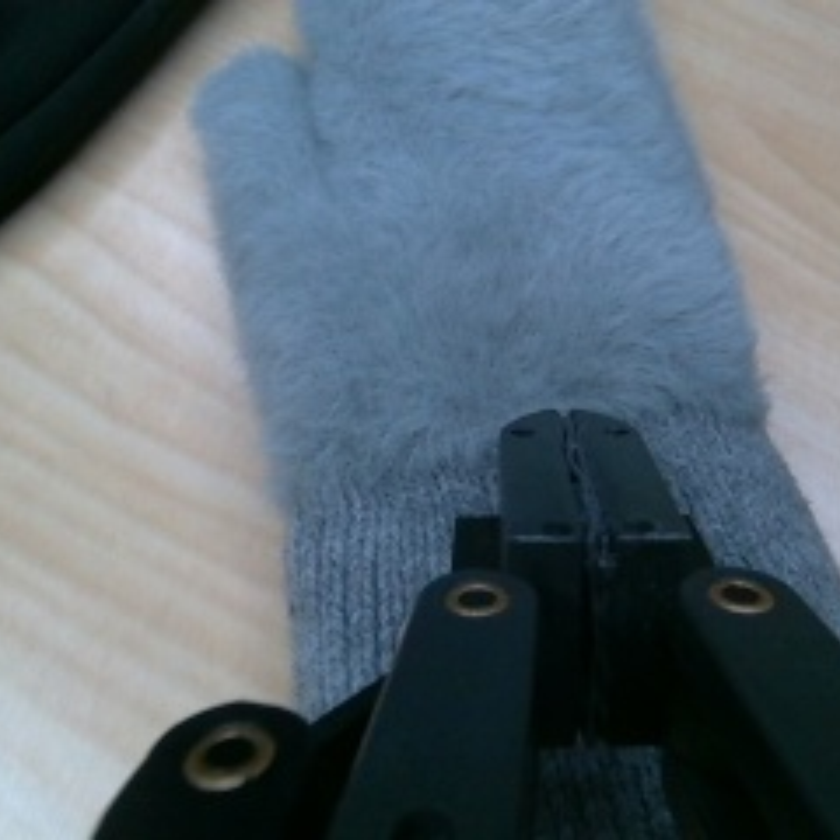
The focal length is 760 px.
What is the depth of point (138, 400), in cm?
14.5
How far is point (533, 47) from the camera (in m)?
0.18
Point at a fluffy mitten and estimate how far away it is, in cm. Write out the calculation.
Location: (477, 225)
Edges: (258, 392), (744, 306)
Apparent size = √((744 − 258)² + (392 − 306)²) = 494 px
Real size ≈ 9.4 cm
Distance = focal length × real size / apparent size = 760 × 9.4 / 494 = 14.5 cm
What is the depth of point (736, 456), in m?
0.13
